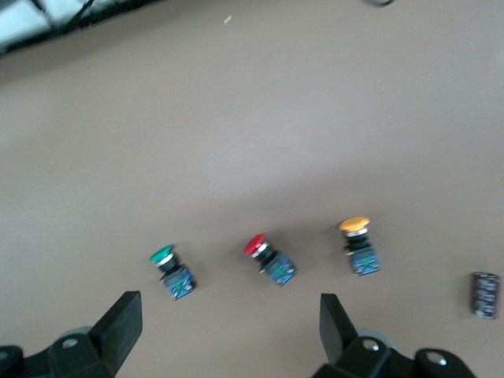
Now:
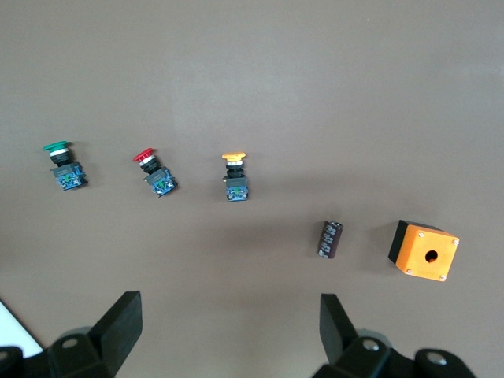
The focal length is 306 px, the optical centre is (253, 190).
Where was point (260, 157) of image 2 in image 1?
[379, 217]
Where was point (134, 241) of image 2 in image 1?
[256, 338]
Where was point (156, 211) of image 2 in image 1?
[275, 300]
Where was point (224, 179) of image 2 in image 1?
[347, 251]
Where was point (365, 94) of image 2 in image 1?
[485, 123]
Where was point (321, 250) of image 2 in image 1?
[479, 310]
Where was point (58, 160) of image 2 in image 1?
[167, 268]
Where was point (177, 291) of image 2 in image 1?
out of view
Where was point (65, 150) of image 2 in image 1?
[171, 255]
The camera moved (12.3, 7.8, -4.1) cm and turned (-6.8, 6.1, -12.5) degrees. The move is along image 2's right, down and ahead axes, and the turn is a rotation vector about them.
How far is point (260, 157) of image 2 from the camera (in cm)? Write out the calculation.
Match in image 1: (379, 217)
Lens distortion: small
Corrected for the turn = (379, 217) rotated by (6.8, -6.1, 12.5) degrees = (337, 203)
Shift in x = 337 - 260 = 77 px
Pixels from centre = 337 - 253 = 84 px
Depth = (focal length · move right - pixels from centre · move ahead) / shift = (306 · 12.3 - 84 · (-4.1)) / 77 = (3763.8 - (-344.4)) / 77 = 4108.2 / 77 = 53.4 cm
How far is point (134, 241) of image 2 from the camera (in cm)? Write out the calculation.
Match in image 1: (256, 338)
Lens distortion: small
Corrected for the turn = (256, 338) rotated by (6.8, -6.1, 12.5) degrees = (197, 291)
Shift in x = 197 - 134 = 63 px
Pixels from centre = 197 - 253 = -56 px
Depth = (focal length · move right - pixels from centre · move ahead) / shift = (306 · 12.3 - (-56) · (-4.1)) / 63 = (3763.8 - 229.6) / 63 = 3534.2 / 63 = 56.1 cm
